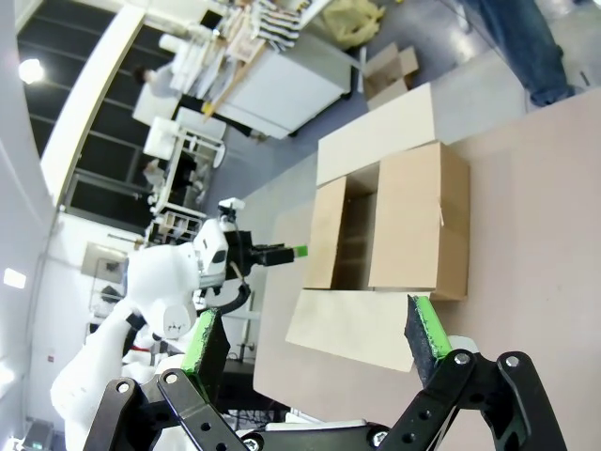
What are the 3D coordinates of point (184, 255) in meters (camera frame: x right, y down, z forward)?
(-0.196, 0.037, 0.553)

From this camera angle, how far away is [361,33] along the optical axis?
2511 mm

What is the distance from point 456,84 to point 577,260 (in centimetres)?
163.1

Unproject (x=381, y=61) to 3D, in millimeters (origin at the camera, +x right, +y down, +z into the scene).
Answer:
(592, -1253, 2243)

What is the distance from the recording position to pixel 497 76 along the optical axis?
142.1 centimetres

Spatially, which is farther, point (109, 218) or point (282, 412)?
point (109, 218)

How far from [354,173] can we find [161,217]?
14.613 ft

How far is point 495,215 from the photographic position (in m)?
0.514

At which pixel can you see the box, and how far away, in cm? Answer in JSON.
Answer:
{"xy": [390, 234], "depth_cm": 56.5}

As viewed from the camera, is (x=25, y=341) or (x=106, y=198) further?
(x=106, y=198)

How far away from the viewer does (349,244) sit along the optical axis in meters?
0.815

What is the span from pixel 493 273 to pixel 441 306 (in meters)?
0.114

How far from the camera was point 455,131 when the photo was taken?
1.611 metres

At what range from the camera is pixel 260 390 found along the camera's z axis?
98.5 cm

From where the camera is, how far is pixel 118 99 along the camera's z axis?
513.3cm

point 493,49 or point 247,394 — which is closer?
point 493,49

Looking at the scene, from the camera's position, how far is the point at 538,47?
0.876m

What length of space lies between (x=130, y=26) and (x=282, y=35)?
5.273 m
